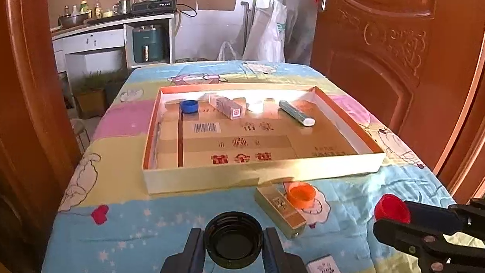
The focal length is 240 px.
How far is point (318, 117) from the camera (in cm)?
39.8
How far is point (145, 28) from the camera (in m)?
1.439
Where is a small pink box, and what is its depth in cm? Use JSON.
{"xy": [230, 106], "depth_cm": 35.7}
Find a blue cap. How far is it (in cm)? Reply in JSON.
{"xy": [189, 106], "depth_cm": 37.4}
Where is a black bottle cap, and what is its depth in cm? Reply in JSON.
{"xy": [234, 240], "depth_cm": 12.3}
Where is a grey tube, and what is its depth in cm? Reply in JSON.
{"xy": [296, 113], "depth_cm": 37.6}
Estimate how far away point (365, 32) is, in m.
0.677
